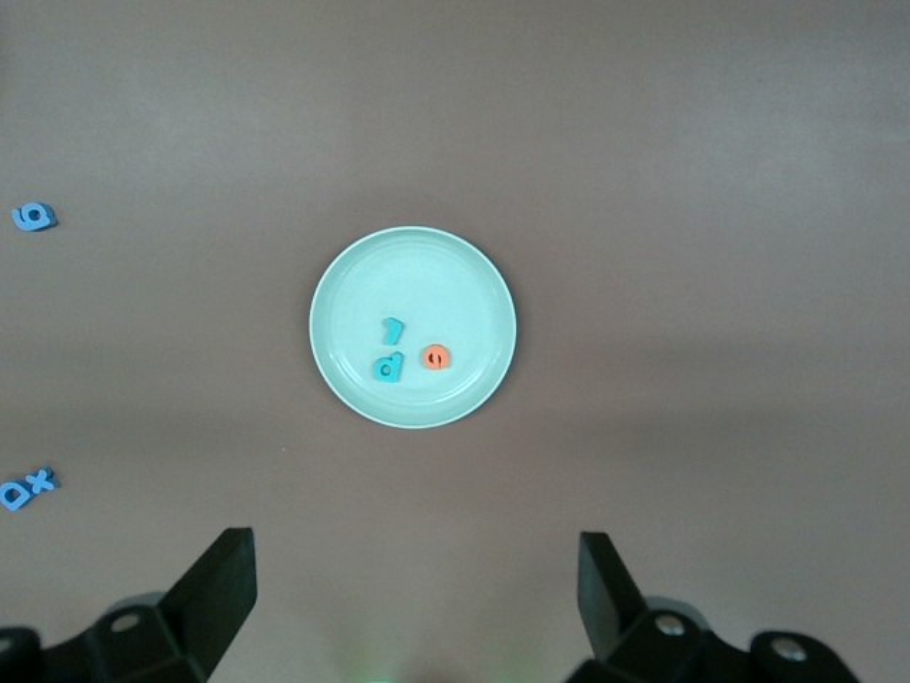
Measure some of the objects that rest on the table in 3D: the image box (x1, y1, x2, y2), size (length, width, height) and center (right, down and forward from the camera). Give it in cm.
light turquoise plate: [310, 226, 516, 428]; [19.5, 19.3, 1.9]; [-4.1, -1.2, 54.4] cm

